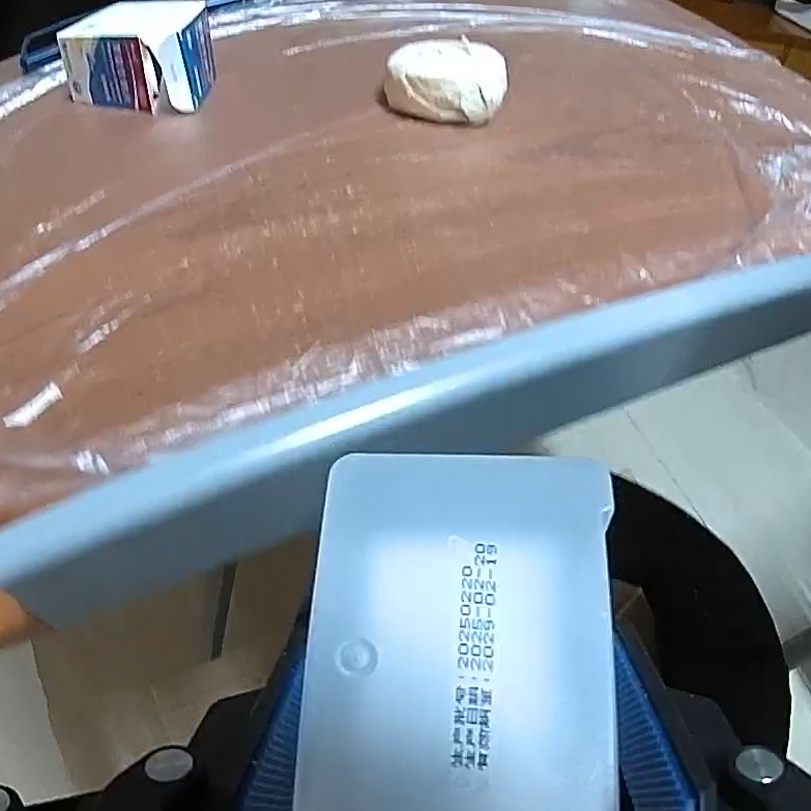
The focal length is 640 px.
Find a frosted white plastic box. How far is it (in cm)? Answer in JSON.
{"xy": [462, 677], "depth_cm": 9.8}
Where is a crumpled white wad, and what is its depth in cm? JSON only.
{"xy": [446, 82], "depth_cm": 22.1}
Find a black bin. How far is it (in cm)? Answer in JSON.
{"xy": [716, 605], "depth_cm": 30.7}
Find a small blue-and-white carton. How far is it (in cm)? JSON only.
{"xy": [136, 61], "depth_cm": 21.6}
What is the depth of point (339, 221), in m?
0.200
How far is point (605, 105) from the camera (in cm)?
26.4
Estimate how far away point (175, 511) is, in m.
0.127
